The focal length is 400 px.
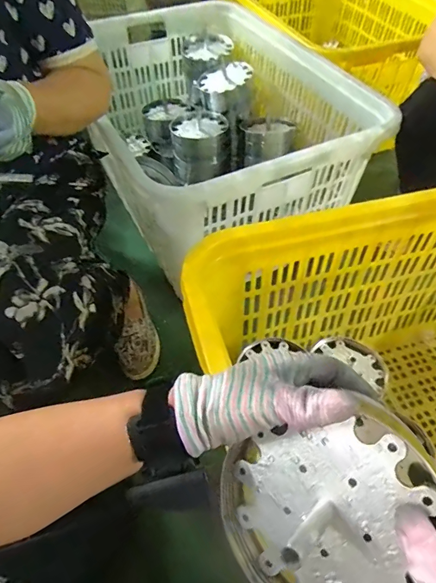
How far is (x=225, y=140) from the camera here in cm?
111.4

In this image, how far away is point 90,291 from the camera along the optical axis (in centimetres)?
62.2

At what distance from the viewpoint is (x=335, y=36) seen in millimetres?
1671

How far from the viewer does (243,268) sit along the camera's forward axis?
63.3 cm

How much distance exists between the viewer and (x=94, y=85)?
693mm

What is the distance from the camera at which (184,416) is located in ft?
1.006

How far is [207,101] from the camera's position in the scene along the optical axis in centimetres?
113.5

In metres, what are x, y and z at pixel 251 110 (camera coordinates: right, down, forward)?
(0.099, -0.529, 1.169)

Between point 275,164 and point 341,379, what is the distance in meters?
0.494

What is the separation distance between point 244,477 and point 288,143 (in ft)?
3.133

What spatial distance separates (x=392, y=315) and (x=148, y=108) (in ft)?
3.309

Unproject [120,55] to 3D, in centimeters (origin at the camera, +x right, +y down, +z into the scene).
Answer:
(-29.3, -71.1, 120.7)

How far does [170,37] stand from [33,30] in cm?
72.5

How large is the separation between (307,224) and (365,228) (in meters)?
0.106

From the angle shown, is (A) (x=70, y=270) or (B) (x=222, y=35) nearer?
(A) (x=70, y=270)

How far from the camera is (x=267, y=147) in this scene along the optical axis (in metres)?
1.099

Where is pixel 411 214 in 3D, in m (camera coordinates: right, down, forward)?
(0.322, -0.128, 0.659)

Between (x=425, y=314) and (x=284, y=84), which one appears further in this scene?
(x=284, y=84)

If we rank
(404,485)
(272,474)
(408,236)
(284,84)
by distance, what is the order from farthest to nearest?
(284,84)
(408,236)
(272,474)
(404,485)

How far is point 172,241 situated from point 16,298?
0.409 metres

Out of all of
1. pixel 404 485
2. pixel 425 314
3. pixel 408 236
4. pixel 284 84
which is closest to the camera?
pixel 404 485

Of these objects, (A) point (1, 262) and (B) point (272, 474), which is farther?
(A) point (1, 262)

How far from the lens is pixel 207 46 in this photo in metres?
1.211
